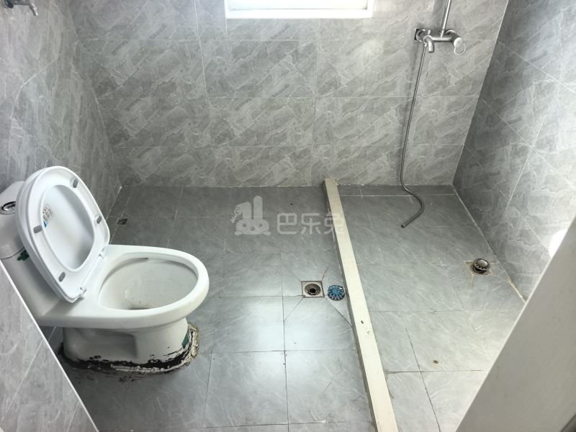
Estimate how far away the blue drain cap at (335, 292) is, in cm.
184.8
